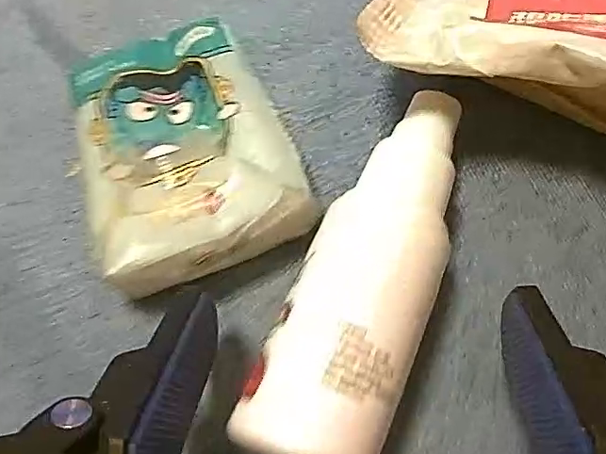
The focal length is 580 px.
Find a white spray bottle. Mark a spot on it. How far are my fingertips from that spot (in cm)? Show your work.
Where the fingertips would meet: pixel (358, 296), depth ≈ 13.1 cm
White spray bottle: pixel (324, 385), depth ≈ 9.8 cm
Ahead = object depth − fingertip depth = 9.8 − 13.1 = -3.3 cm
Right of the fingertips ≈ -0.6 cm
Down from the fingertips ≈ 0.8 cm
Total distance = √(ahead² + right² + down²) = √((-3.3)² + (-0.6)² + 0.8²) = 3.4 cm
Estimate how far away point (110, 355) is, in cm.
12.9
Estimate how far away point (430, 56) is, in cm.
13.9
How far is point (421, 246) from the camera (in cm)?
12.0
